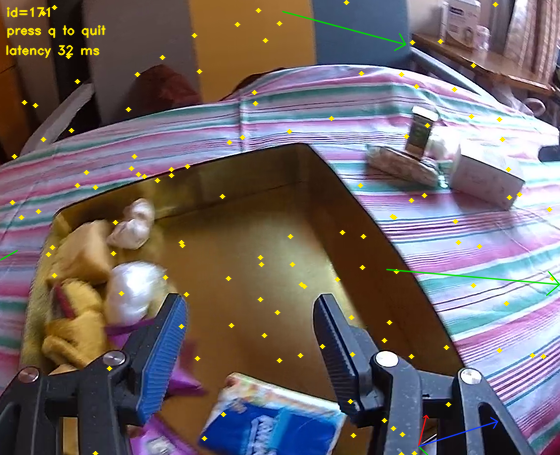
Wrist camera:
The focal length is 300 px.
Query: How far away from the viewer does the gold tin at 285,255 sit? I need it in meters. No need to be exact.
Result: Roughly 0.26 m from the viewpoint.
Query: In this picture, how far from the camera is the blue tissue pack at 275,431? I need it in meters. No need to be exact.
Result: About 0.14 m from the camera.
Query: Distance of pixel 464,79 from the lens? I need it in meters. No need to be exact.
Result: Around 0.71 m.
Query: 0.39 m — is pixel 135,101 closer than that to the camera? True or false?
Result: False
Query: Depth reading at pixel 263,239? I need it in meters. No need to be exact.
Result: It's roughly 0.28 m from the lens.
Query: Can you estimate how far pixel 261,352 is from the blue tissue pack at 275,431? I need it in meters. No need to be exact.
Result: Looks like 0.07 m.
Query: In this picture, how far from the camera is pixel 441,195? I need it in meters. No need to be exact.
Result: 0.32 m from the camera.
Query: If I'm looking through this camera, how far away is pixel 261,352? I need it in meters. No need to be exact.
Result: Somewhere near 0.21 m.
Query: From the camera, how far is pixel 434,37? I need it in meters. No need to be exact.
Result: It's roughly 1.03 m from the lens.
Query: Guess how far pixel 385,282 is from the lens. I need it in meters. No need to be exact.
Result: Roughly 0.21 m from the viewpoint.
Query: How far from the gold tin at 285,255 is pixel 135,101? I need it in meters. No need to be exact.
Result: Roughly 0.86 m in a straight line.
